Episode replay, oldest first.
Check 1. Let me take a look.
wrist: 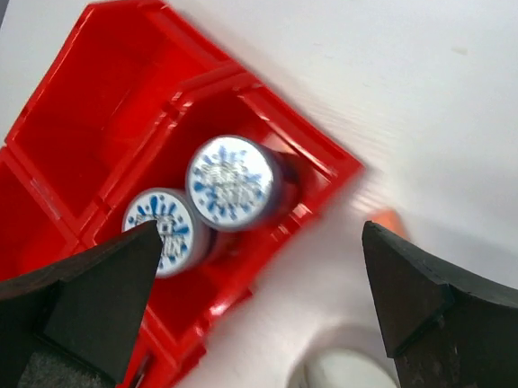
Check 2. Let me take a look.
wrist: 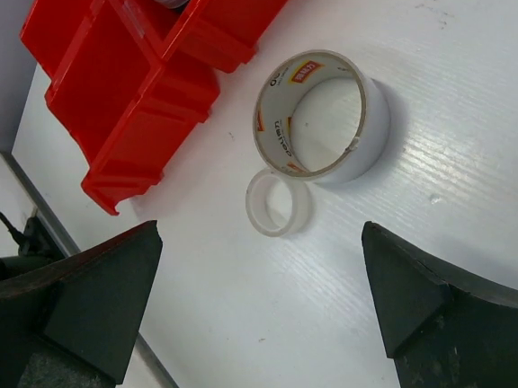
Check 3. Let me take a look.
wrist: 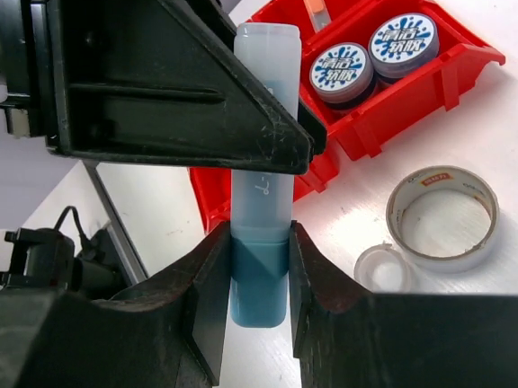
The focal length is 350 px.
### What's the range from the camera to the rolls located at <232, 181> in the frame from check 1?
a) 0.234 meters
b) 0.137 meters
a

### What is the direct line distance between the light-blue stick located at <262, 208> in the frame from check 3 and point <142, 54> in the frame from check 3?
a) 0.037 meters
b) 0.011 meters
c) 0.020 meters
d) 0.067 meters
d

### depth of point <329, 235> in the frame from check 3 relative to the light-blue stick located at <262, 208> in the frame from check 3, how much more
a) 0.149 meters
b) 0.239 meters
b

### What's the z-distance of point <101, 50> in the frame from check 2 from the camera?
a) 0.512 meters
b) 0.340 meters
b

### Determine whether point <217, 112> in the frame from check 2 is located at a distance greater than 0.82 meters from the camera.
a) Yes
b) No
b

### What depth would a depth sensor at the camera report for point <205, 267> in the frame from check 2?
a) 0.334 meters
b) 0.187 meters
a

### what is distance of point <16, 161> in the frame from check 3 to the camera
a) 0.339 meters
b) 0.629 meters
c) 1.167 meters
b

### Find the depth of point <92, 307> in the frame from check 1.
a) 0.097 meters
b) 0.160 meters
a

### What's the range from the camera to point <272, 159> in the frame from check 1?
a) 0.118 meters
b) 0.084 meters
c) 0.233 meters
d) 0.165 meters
c

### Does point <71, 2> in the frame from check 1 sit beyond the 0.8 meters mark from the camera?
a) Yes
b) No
b

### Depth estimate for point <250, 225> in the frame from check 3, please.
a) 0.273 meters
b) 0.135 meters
b

